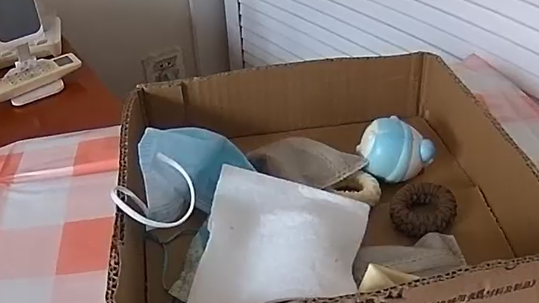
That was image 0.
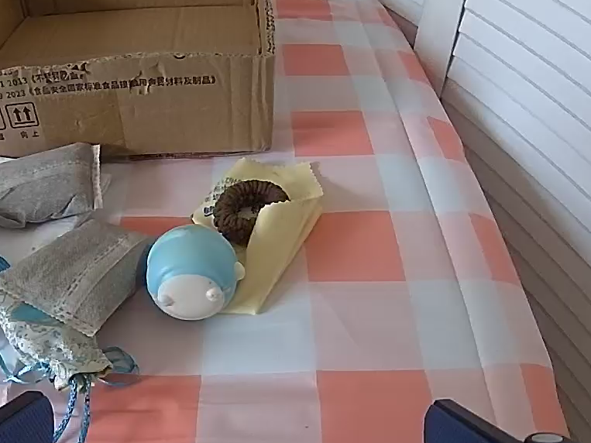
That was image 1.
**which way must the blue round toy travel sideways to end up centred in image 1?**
right

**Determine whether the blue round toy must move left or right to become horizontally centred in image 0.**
left

